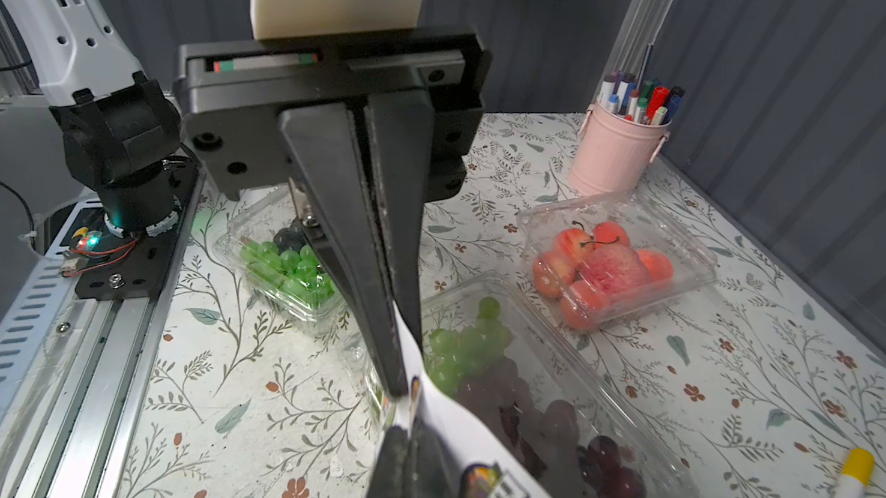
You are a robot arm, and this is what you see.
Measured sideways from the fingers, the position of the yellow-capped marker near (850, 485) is 33.4 cm to the right.
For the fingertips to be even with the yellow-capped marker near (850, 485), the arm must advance 13.3 cm.
